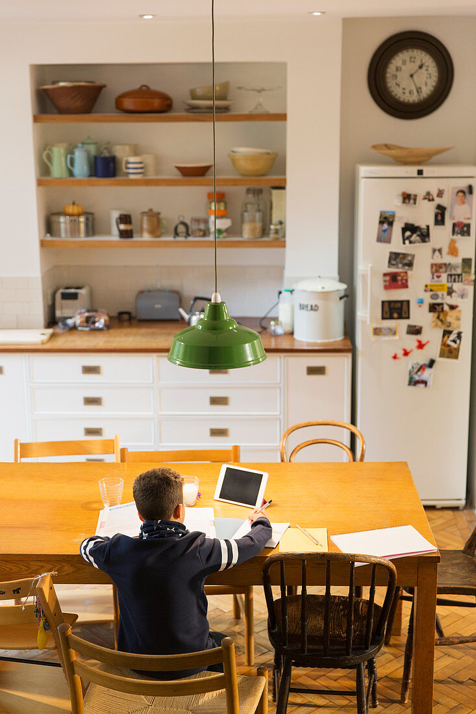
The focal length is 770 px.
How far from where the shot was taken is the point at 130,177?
4820 millimetres

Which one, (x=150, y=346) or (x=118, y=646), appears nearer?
(x=118, y=646)

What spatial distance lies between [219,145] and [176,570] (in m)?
3.44

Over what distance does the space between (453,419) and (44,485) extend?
253cm

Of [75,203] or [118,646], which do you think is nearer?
[118,646]

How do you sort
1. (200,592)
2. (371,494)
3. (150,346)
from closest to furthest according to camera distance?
(200,592), (371,494), (150,346)

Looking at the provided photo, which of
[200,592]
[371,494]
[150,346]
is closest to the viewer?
[200,592]

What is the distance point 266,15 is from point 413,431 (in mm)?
2568

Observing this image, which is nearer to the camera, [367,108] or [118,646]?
[118,646]

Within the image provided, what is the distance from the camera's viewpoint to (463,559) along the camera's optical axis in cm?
317

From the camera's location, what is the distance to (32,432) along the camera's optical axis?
4.70 meters

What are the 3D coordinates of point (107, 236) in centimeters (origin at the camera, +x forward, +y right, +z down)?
(506, -86, -79)

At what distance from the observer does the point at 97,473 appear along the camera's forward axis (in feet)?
10.8

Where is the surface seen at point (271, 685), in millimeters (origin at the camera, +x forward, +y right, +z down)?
(3205, 141, 1370)

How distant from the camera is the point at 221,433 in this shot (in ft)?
15.3

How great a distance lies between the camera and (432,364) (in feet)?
14.8

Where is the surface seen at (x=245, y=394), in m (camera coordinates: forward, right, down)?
(4.62, 0.04, 0.23)

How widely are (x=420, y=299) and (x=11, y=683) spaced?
9.59ft

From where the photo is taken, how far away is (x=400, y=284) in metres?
4.43

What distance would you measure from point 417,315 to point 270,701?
7.65 ft

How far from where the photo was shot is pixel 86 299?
5102 millimetres

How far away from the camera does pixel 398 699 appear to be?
3037 millimetres

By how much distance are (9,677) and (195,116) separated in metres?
3.22
